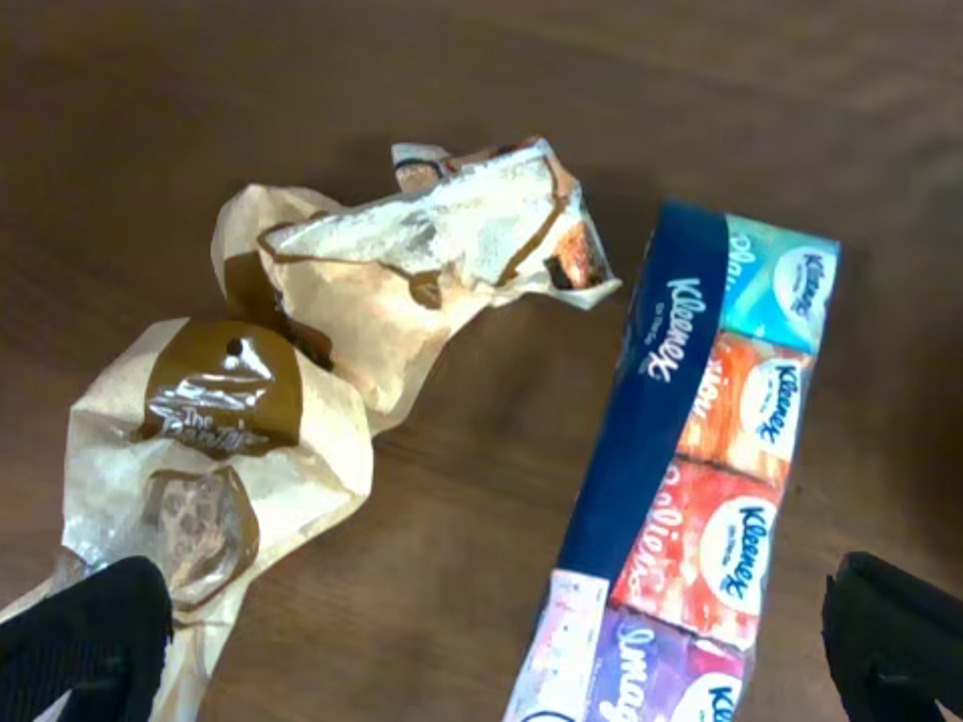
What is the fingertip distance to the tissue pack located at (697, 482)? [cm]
approximately 13.7 cm
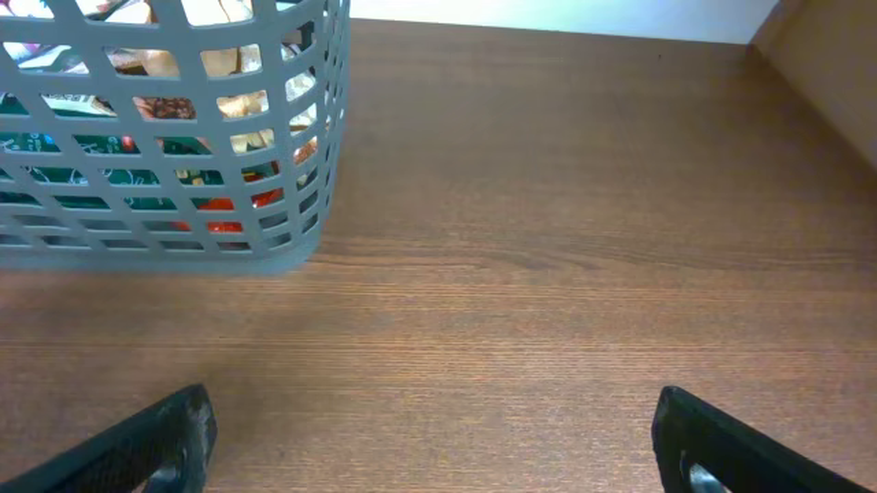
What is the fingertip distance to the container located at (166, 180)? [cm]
approximately 22.3 cm
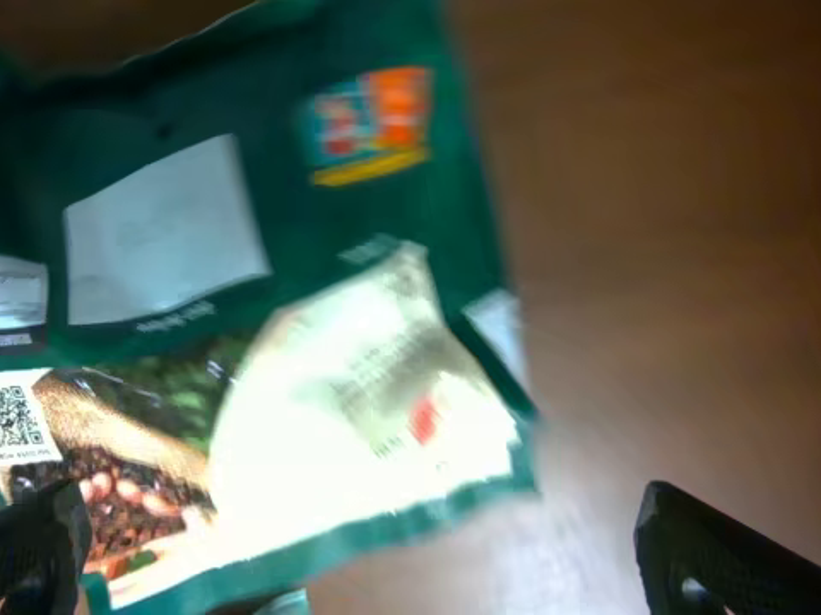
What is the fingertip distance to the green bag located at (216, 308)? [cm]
approximately 8.8 cm
